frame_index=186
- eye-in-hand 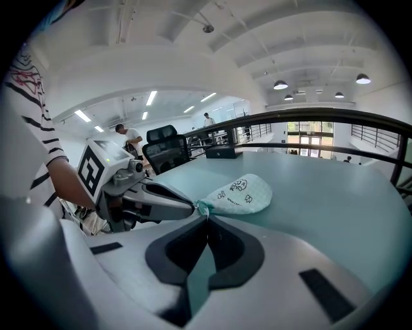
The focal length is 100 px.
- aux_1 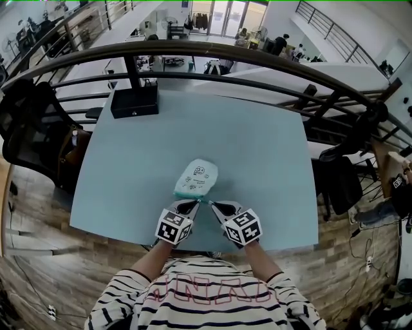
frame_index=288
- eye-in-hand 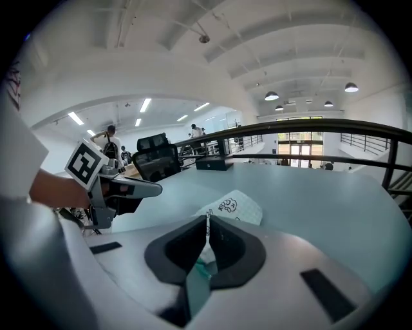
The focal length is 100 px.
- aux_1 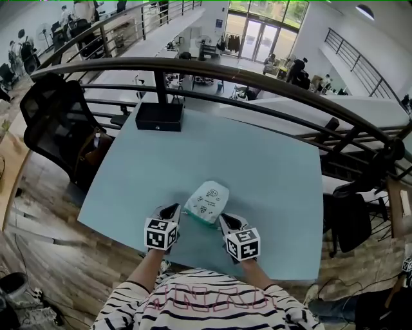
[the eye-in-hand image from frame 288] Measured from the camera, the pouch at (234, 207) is 230 millimetres away.
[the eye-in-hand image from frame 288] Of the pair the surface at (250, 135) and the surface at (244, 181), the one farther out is the surface at (250, 135).
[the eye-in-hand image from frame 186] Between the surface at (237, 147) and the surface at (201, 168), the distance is 281 millimetres.
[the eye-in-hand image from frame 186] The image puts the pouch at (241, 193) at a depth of 243 millimetres.
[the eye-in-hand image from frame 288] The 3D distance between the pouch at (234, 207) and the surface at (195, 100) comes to 3240 millimetres.
